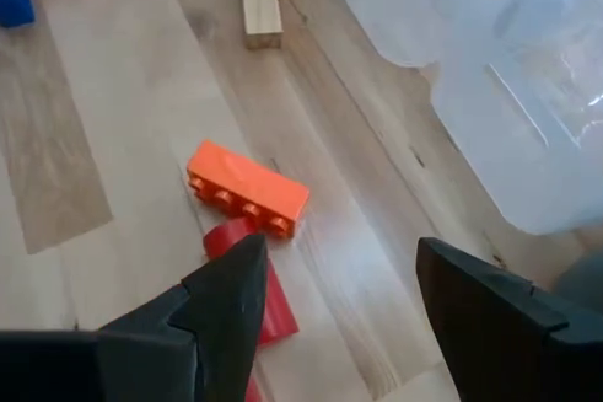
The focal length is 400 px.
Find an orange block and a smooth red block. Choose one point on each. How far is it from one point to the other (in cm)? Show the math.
Orange block: at (237, 186), depth ≈ 20.3 cm
Smooth red block: at (278, 326), depth ≈ 18.4 cm
Gap in the image plane ≈ 6.8 cm
Depth gap = 20.3 - 18.4 = 1.9 cm
Distance = √(gap in the image plane² + depth gap²) = √(6.8² + 1.9²) = 7.1 cm
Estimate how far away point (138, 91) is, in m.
0.259
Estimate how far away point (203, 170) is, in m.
0.206
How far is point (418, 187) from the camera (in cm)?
24.6
